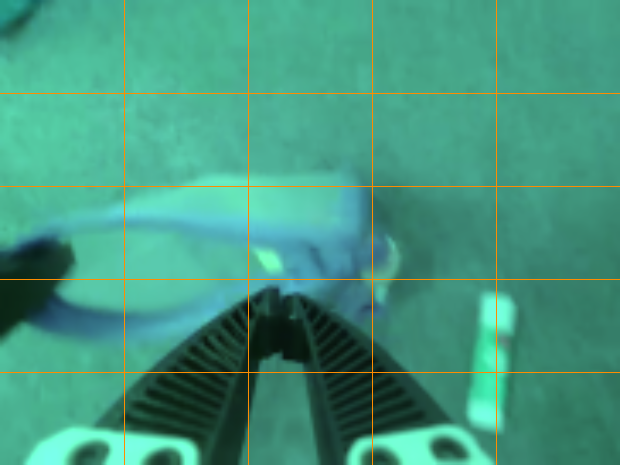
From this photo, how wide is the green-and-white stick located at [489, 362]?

approx. 24mm

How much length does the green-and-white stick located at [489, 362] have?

approx. 89mm

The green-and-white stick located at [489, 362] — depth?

approx. 286mm

